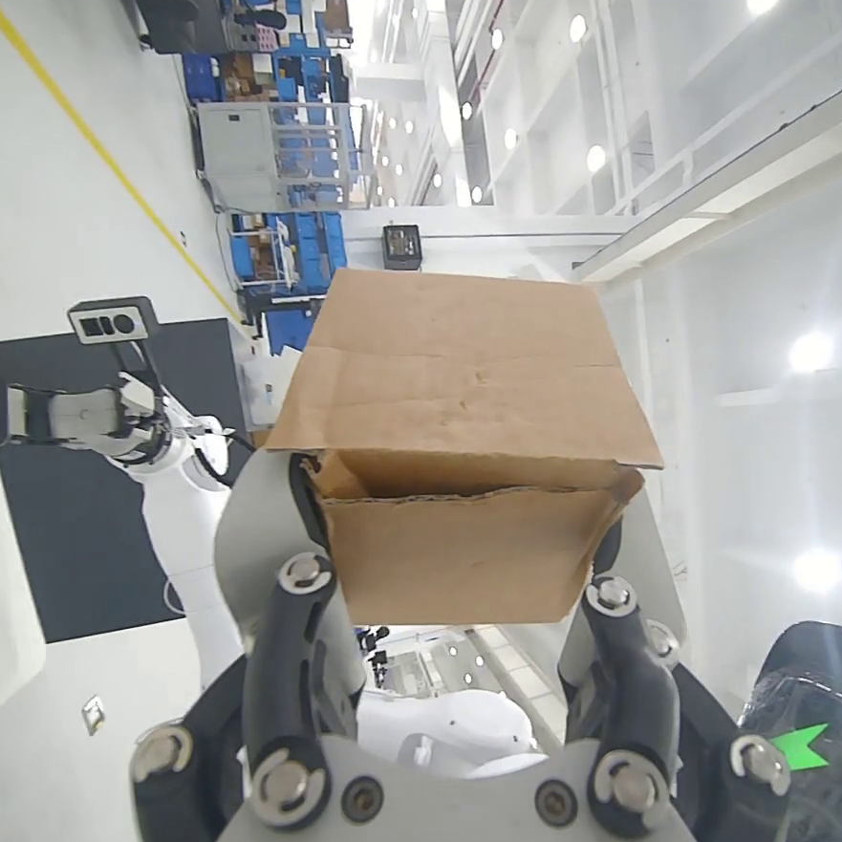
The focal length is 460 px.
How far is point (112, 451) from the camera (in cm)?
41.7
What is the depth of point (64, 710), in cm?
156.9
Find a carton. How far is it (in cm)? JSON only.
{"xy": [456, 467], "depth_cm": 9.9}
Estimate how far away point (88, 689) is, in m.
1.735
